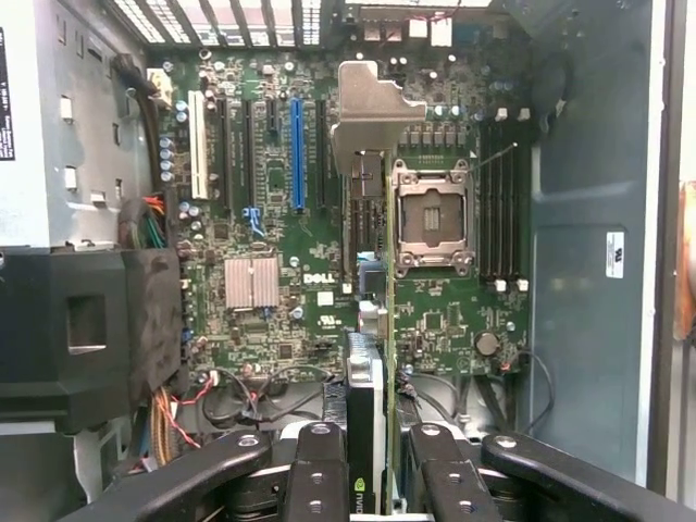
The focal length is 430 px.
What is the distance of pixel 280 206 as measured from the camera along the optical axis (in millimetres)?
367

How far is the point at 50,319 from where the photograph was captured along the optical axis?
8.56 inches

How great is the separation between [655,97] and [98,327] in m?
0.335

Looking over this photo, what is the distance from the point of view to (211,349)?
14.58 inches

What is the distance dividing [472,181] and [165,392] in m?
0.304

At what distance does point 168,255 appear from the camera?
0.320 m

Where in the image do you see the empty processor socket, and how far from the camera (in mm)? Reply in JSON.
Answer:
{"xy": [432, 219], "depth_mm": 376}

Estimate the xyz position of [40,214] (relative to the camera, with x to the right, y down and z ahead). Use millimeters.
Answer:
(-156, -26, 215)

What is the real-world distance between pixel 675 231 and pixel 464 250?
16.3 cm

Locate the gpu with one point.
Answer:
(387,327)

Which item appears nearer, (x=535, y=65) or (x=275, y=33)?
(x=275, y=33)

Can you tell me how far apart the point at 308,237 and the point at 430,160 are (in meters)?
0.126

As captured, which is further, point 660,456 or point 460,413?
point 460,413

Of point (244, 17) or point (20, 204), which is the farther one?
point (244, 17)

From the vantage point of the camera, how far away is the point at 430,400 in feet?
1.134

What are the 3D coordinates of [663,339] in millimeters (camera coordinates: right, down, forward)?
(181, 42, 242)

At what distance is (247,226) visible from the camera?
366 mm

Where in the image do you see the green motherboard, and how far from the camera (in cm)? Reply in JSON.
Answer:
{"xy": [261, 219], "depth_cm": 36.7}

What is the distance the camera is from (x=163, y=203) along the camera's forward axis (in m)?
0.337

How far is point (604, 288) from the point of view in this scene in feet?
0.950
